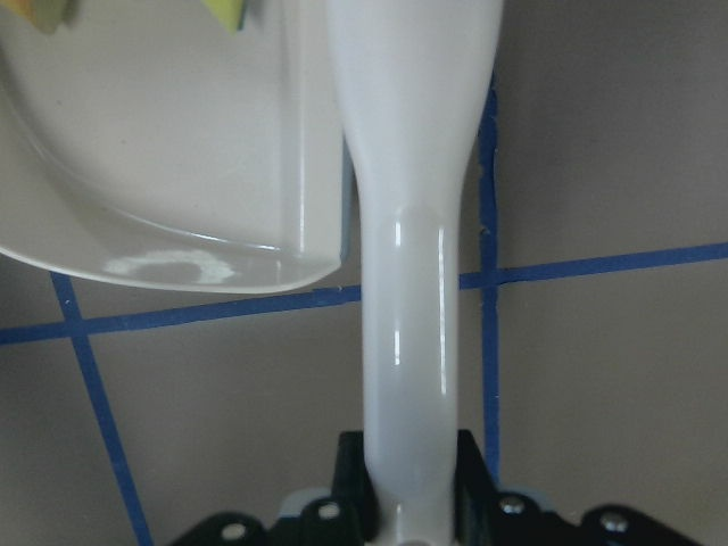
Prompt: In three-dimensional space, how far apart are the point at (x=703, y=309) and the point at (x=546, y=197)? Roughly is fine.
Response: 128 mm.

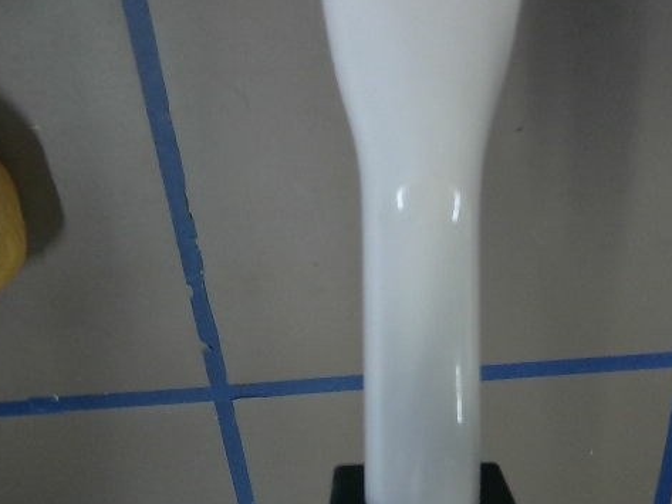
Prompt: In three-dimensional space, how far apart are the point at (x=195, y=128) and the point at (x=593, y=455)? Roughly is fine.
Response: 277 mm.

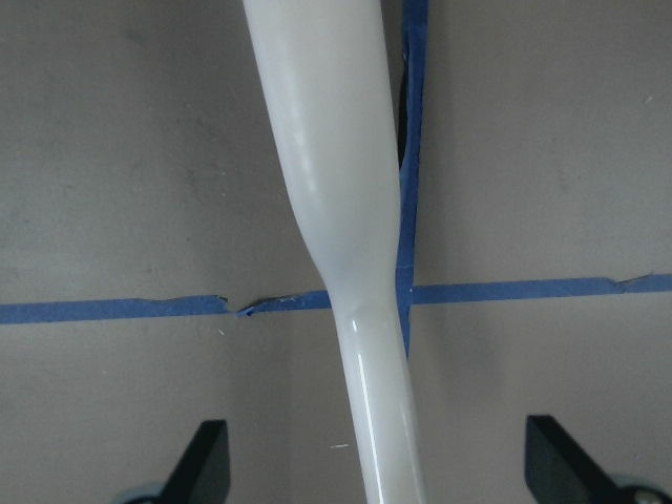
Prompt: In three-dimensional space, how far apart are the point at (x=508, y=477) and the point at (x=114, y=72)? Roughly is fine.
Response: 293 mm.

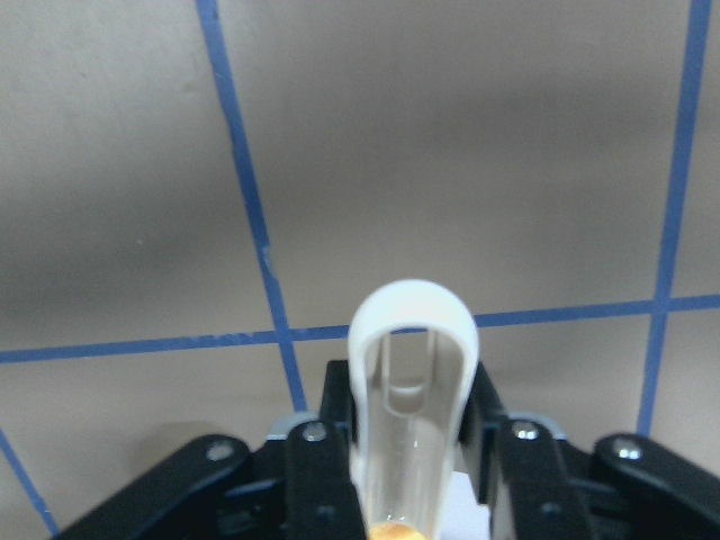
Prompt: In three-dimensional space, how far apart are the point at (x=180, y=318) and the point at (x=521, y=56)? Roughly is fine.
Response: 258 mm.

